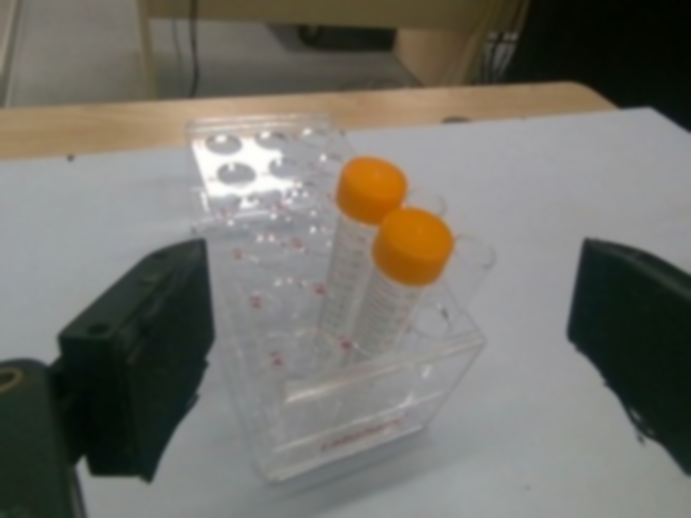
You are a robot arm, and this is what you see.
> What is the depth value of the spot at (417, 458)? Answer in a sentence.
I'd say 20.9 cm.
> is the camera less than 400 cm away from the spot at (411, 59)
Yes
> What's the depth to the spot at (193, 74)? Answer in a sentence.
The depth is 178.1 cm.
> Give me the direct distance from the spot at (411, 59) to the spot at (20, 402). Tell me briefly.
About 232.4 cm, straight-line.
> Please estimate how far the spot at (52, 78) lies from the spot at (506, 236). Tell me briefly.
Best guess: 182.6 cm.
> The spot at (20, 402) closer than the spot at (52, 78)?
Yes
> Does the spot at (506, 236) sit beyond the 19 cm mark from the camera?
Yes
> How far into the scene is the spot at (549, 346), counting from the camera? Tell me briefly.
About 26.8 cm from the camera.
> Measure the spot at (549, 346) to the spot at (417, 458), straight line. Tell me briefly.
Close to 11.0 cm.
